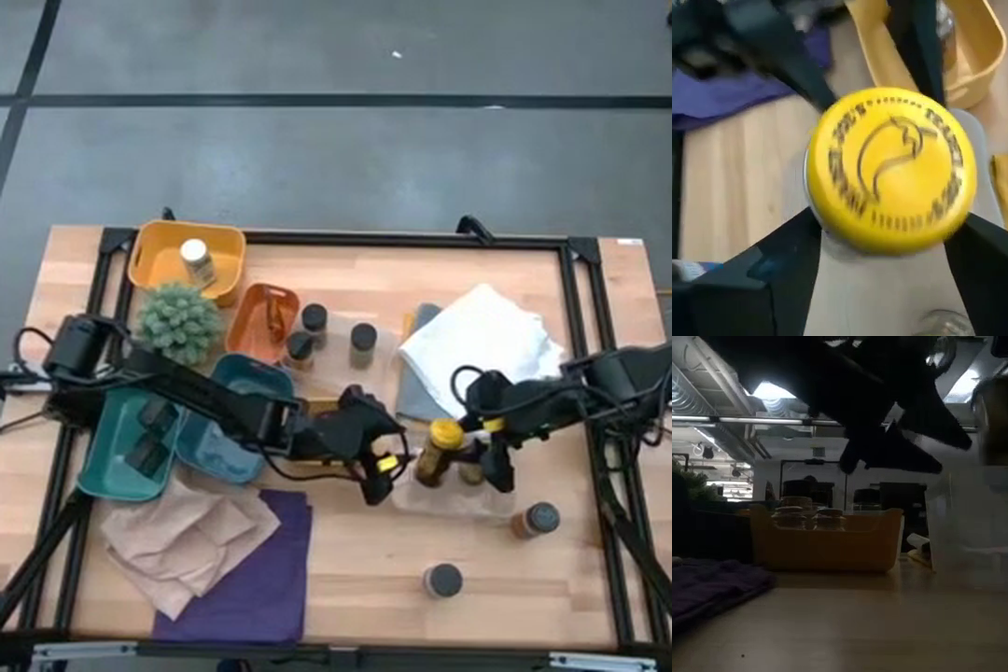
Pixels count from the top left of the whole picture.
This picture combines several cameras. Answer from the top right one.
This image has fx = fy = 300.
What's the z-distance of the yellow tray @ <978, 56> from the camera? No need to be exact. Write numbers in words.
two hundred sixty-five millimetres

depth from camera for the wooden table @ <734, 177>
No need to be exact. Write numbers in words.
three hundred forty-seven millimetres

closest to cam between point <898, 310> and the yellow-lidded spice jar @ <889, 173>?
the yellow-lidded spice jar @ <889, 173>

